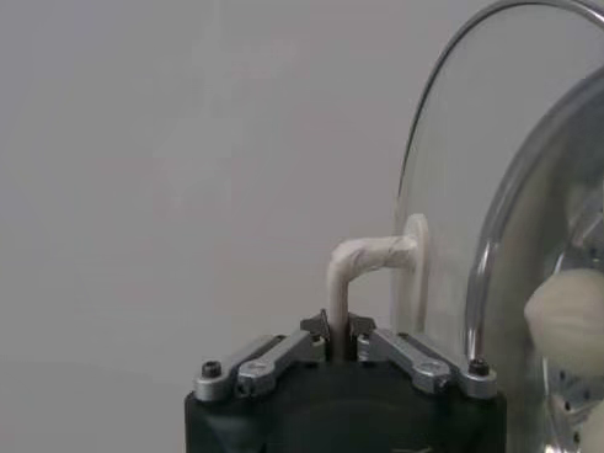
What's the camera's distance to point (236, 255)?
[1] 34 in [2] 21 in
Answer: [2]
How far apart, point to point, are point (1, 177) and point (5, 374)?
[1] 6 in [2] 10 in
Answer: [2]
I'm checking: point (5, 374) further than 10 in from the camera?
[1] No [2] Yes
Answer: [2]
